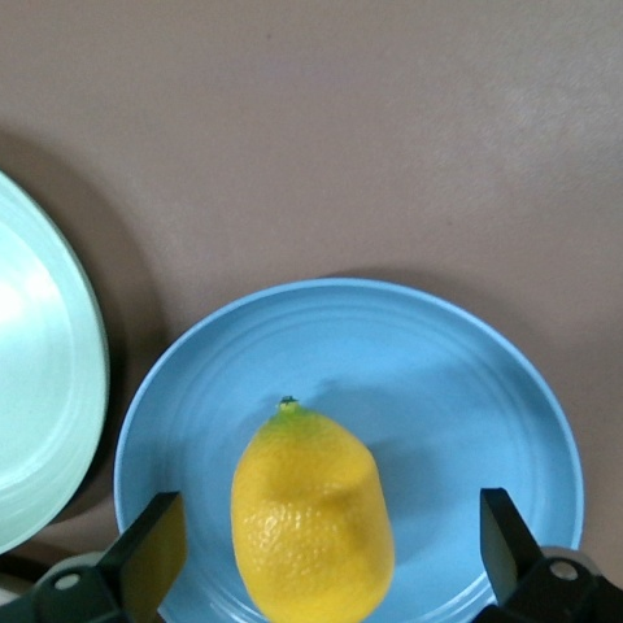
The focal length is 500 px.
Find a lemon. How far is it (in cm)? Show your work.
Location: (309, 522)
Endpoints: (231, 510), (386, 510)
Size in pixels = 386 - 231 = 155 px
Real size ~ 5.8 cm
Depth = focal length * real size / size in pixels = 500 * 5.8 / 155 = 18.7 cm
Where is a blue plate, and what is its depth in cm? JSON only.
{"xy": [454, 414], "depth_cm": 21.7}
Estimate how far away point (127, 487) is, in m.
0.22
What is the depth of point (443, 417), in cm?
21.8
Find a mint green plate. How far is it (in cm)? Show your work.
Location: (27, 340)
Endpoints: (28, 196), (28, 537)
Size in pixels = 537 - 196 = 341 px
Real size ~ 15.1 cm
Depth = focal length * real size / size in pixels = 500 * 15.1 / 341 = 22.1 cm
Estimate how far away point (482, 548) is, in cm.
14.7
